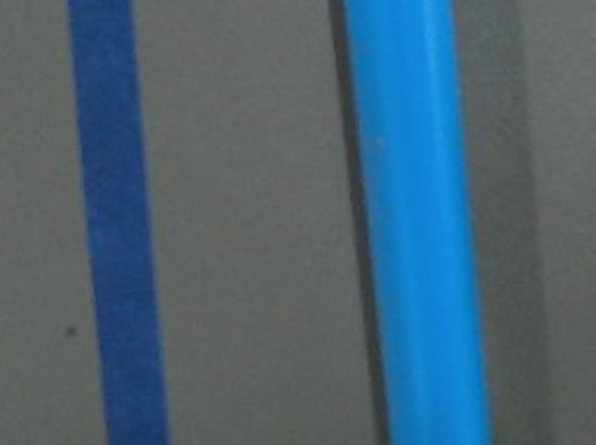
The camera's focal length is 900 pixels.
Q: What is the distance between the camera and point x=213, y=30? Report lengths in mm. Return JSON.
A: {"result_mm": 142}
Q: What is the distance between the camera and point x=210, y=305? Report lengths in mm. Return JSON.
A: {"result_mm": 147}
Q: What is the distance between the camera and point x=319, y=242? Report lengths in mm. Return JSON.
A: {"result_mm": 145}
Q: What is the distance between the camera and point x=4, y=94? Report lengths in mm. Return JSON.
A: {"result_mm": 146}
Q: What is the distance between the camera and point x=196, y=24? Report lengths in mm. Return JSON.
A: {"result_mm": 142}
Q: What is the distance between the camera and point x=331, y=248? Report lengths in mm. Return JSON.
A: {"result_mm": 144}
